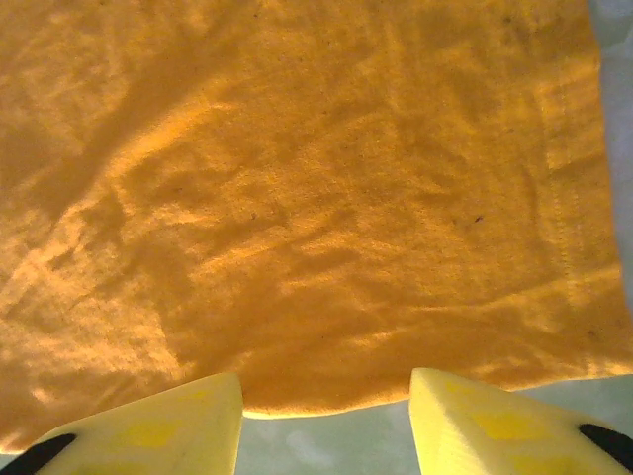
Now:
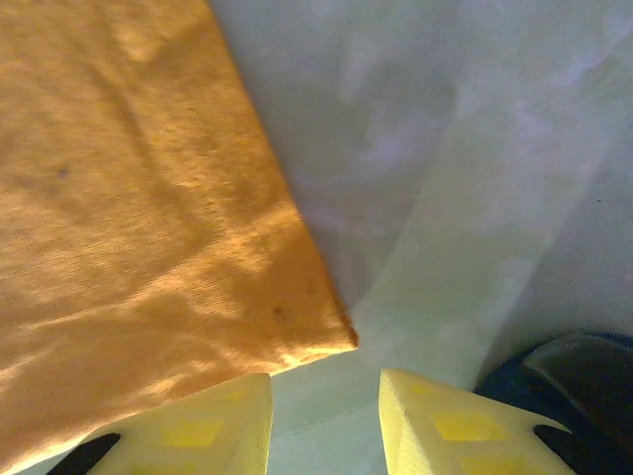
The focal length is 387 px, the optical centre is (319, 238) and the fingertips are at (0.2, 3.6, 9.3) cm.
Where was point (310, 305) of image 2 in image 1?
[618, 334]
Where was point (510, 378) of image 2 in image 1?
out of view
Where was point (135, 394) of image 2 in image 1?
[467, 370]
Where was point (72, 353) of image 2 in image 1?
[430, 333]
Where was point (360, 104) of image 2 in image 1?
out of view
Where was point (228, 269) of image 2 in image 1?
[558, 299]
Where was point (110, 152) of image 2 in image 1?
[513, 213]
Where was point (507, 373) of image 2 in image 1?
out of view
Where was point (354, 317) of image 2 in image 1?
out of view
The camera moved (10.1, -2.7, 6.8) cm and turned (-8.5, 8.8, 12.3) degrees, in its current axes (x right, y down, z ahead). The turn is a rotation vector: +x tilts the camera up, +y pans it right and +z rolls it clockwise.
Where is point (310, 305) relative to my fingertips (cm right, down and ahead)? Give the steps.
Same point in image 1: (618, 334)
Lens distortion: small
Without the rotation = (618, 334) rotated by (8.5, -8.8, -12.3) degrees = (536, 217)
Disparity in x = 536 - 310 = 226 px
Pixels from centre = 536 - 319 = 217 px
Depth = (focal length × move right - pixels from centre × move ahead) / disparity = (387 × 10.1 - 217 × 6.8) / 226 = (3908.7 - 1475.6) / 226 = 2433.1 / 226 = 10.8 cm
Right of the camera = (x - centre x) × depth / focal length = (310 - 319) × 10.8 / 387 = -0.3 cm
Down from the camera = (y - centre y) × depth / focal length = (305 - 238) × 10.8 / 387 = 1.9 cm
Offset = (right, down, depth) - fingertips = (-0.3, 1.9, 10.8) - (0.2, 3.6, 9.3) = (-0.5, -1.7, 1.5) cm
Would closing now pinch that exact spot? no
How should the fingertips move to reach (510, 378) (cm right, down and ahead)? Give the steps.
Same point in image 1: out of view, so can't triangulate
Depth ≈ 11.4 cm
Right of the camera = (x - centre x) × depth / focal length = (510 - 319) × 11.4 / 387 = 5.6 cm
Down from the camera = (y - centre y) × depth / focal length = (378 - 238) × 11.4 / 387 = 4.1 cm
Offset = (right, down, depth) - fingertips = (5.6, 4.1, 11.4) - (0.2, 3.6, 9.3) = (5.4, 0.5, 2.1) cm
Would closing now pinch that exact spot? no
